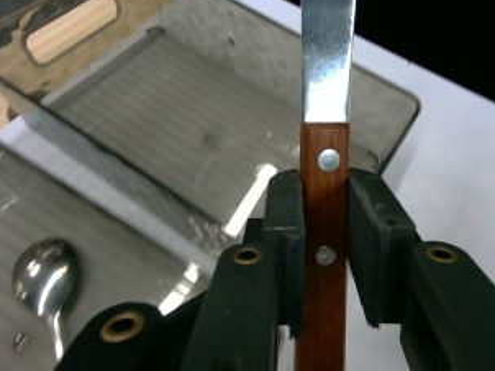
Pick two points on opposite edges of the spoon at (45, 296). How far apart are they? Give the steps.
Actual size ≈ 3.2 cm
Edge pixels: (14, 290), (65, 301)
Size in pixels = sqrt((65 - 14)^2 + (301 - 290)^2) = 52 px
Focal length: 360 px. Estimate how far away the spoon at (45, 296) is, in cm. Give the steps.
Distance from the camera = focal length * actual size / size in pixels = 360 * 3.2 / 52 = 22.2 cm
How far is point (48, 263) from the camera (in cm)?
22.8
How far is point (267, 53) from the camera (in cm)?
29.5
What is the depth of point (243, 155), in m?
0.293
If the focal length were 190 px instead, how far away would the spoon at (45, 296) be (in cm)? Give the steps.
Distance from the camera = focal length * actual size / size in pixels = 190 * 3.2 / 52 = 11.7 cm
